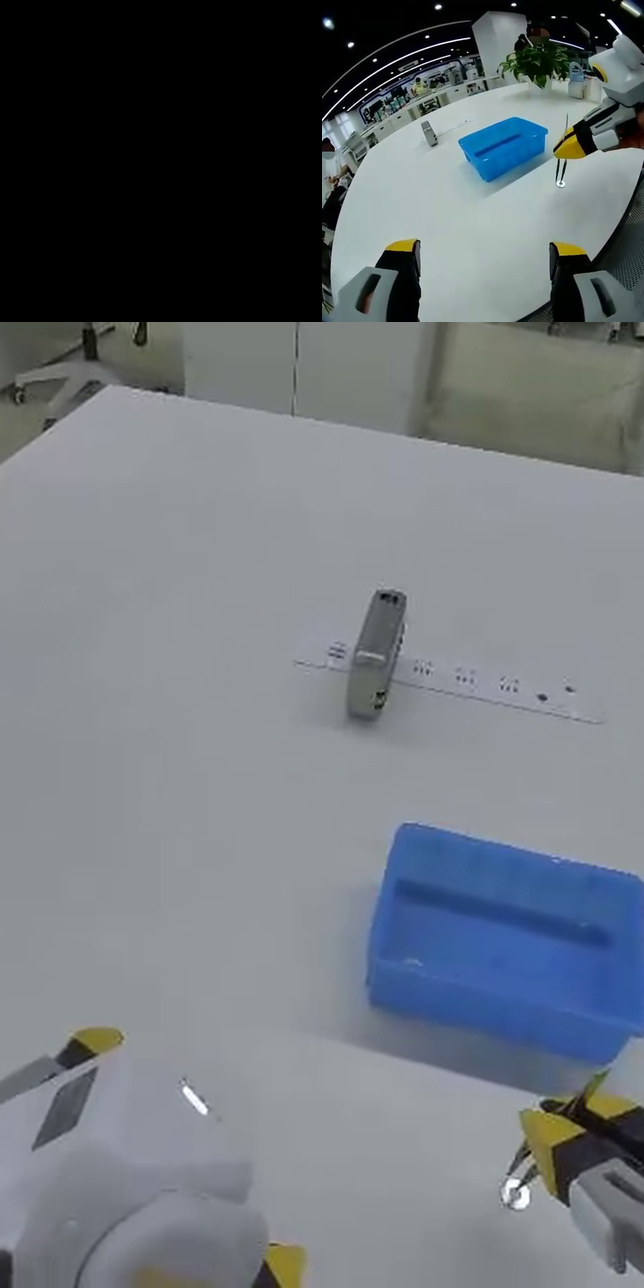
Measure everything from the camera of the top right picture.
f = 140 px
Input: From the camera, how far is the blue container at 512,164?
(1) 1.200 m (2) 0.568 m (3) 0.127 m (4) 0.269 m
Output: 4
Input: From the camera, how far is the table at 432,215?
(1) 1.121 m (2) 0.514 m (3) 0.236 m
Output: 3
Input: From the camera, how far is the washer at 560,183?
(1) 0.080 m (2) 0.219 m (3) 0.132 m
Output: 2
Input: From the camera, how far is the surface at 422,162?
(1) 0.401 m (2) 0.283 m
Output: 1
